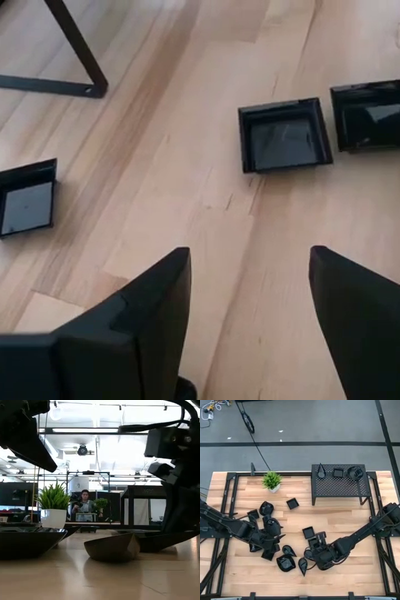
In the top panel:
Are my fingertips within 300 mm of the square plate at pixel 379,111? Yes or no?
Yes.
